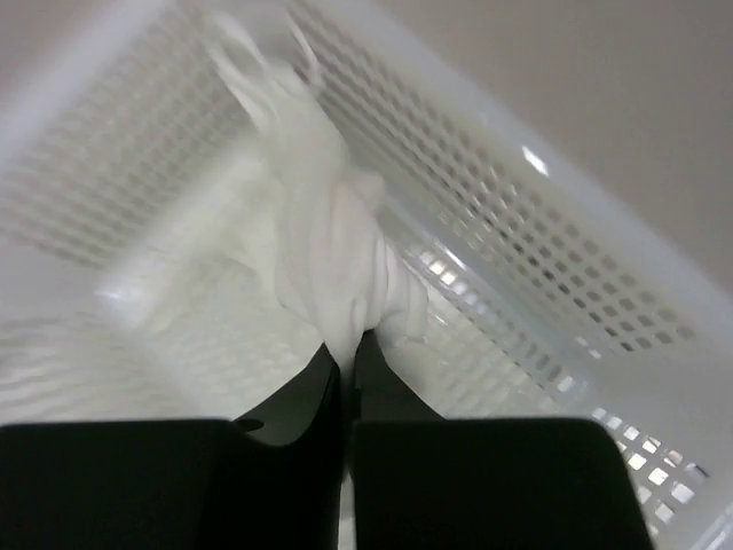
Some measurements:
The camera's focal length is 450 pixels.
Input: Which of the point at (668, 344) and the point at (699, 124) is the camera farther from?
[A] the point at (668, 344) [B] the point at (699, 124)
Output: B
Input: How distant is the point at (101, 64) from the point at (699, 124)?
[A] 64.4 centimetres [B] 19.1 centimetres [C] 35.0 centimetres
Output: C
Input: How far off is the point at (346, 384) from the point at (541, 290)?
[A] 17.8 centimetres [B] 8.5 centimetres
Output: A
